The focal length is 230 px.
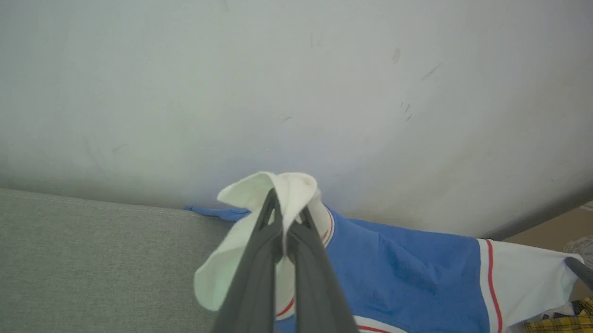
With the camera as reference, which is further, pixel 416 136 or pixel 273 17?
pixel 416 136

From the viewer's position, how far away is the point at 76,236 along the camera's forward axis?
22.5 centimetres

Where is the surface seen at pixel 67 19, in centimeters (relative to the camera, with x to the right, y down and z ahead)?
(-21.9, -14.1, 20.3)

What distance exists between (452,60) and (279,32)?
21.3 centimetres

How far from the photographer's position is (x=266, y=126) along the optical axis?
0.34m

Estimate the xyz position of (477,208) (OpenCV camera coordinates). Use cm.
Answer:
(49.5, 11.6, 63.7)

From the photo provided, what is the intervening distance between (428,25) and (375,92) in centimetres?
9.1

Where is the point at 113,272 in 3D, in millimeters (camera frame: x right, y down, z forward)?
(-176, 103, 219)

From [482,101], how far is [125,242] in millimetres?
496

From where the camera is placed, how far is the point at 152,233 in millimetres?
260

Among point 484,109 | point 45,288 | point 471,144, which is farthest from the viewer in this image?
point 471,144

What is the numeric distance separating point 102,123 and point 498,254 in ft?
1.78

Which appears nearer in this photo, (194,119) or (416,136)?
(194,119)

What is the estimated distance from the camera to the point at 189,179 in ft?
1.33

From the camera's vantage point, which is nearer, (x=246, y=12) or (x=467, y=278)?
(x=246, y=12)

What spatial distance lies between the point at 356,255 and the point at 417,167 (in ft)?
0.95

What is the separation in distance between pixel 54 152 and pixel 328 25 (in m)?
0.43

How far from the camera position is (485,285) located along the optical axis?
28.6 centimetres

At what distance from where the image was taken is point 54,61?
233 mm

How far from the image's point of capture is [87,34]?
0.711 ft

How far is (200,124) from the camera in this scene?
319mm

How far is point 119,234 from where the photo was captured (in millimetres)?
244

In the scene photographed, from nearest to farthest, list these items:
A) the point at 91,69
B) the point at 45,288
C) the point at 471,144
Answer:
the point at 45,288 → the point at 91,69 → the point at 471,144
